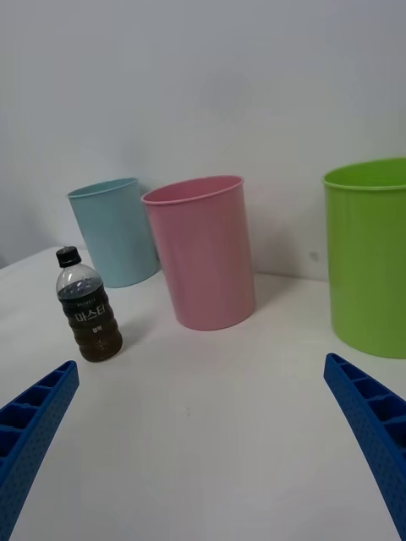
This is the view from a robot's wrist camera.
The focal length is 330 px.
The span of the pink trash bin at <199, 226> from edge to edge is 141 mm.
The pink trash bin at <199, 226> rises 220 mm from the table.
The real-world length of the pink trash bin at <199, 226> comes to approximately 266 mm.
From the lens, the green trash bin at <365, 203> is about 345 mm away.
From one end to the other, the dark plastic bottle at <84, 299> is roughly 186 mm.
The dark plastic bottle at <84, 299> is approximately 64 mm in width.
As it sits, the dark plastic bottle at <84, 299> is 178 mm tall.
